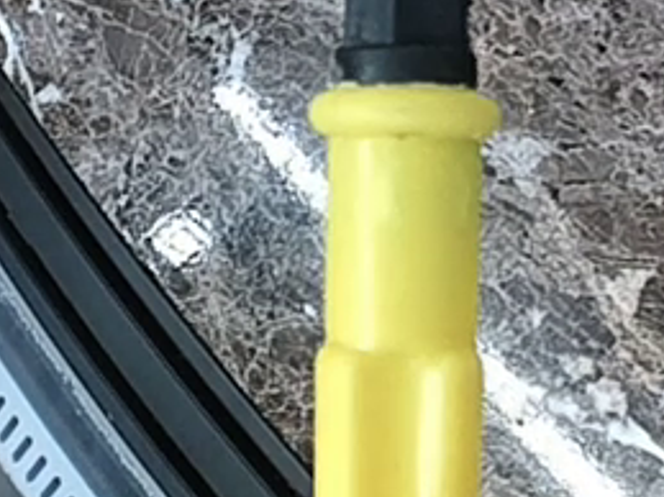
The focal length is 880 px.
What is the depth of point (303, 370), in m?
0.30
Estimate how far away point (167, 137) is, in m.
0.32
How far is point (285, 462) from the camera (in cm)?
29.8
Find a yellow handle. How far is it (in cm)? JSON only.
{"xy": [401, 377], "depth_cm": 8.0}
